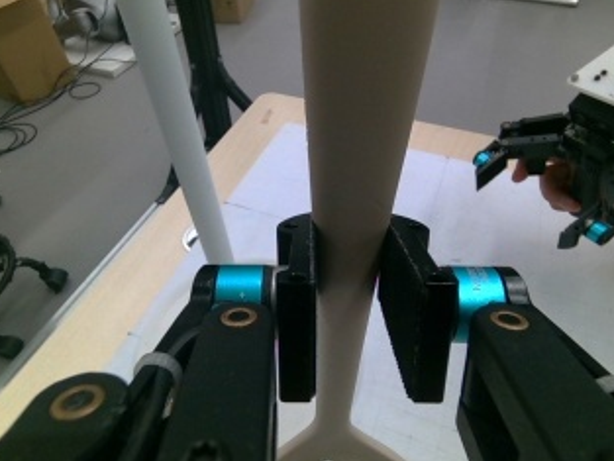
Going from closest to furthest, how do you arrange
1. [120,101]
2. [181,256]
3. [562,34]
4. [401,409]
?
[401,409], [181,256], [120,101], [562,34]

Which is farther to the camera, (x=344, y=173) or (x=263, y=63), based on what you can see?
(x=263, y=63)

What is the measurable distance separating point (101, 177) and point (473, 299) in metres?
1.74

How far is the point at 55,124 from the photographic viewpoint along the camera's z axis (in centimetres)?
183.7

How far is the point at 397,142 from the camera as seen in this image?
0.08 metres

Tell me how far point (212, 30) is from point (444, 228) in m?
1.14

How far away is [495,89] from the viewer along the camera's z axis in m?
1.96

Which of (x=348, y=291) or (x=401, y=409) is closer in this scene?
(x=348, y=291)

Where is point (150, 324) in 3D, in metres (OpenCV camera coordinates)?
(-0.157, 0.094, 0.426)

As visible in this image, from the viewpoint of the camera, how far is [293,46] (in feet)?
7.58

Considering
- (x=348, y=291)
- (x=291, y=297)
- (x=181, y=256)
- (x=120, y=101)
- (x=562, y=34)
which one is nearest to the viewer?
(x=291, y=297)

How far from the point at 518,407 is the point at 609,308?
0.49 meters

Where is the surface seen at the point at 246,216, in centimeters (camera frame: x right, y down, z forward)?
(-7.6, -1.7, 53.8)

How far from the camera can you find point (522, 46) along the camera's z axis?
7.376ft

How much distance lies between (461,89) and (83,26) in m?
1.89

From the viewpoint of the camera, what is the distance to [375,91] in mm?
68

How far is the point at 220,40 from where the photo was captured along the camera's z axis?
2.38 meters

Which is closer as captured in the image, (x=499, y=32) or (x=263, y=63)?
(x=263, y=63)

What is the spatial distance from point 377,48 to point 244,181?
0.53m

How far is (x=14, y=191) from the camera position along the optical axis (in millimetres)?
1553

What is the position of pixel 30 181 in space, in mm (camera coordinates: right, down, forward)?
(-1037, -184, 1591)

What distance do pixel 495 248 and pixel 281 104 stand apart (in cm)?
43.6

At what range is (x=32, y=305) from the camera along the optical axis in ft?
4.04
